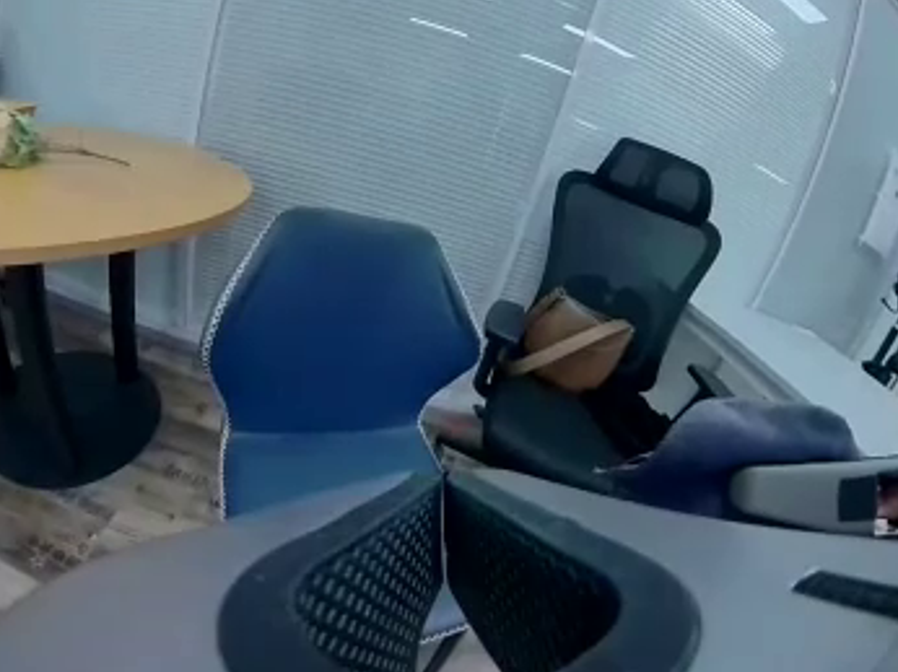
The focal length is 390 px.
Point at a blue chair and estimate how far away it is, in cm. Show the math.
Location: (341, 354)
Edge pixels: (209, 369), (475, 335)
Span in the image = sqrt((475 - 209)**2 + (369 - 335)**2) = 268 px
True span ~ 42.6 cm
Depth = focal length * true span / span in the image = 390 * 42.6 / 268 = 62.0 cm
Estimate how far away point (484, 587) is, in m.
0.086
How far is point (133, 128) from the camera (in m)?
1.033
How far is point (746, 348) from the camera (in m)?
0.849
